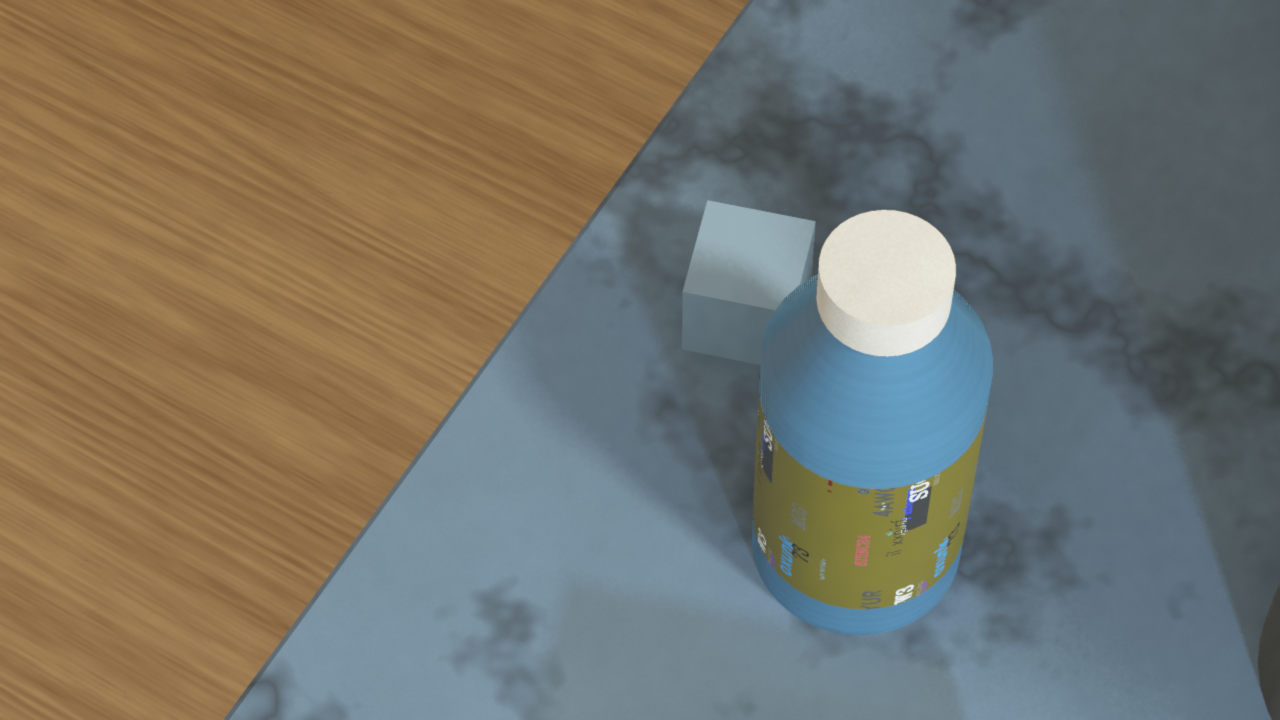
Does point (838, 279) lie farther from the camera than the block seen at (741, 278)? no
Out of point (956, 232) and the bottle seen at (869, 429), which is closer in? the bottle seen at (869, 429)
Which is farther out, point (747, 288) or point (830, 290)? point (747, 288)
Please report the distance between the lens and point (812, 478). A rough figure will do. 0.71 metres
